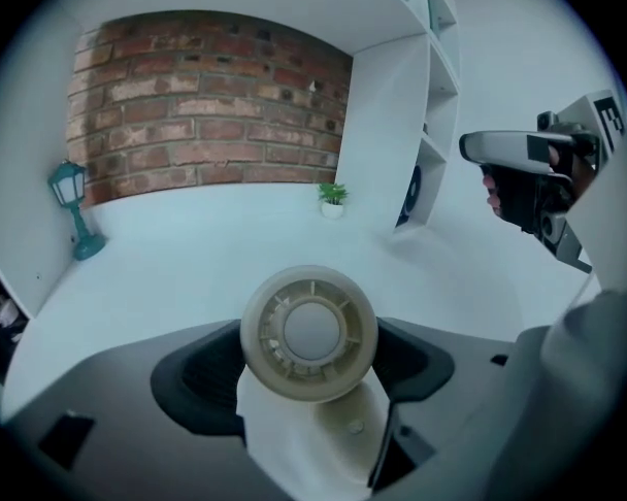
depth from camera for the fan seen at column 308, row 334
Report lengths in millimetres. 83
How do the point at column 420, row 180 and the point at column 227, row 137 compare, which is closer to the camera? point at column 227, row 137
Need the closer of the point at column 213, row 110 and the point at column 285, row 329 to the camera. point at column 285, row 329
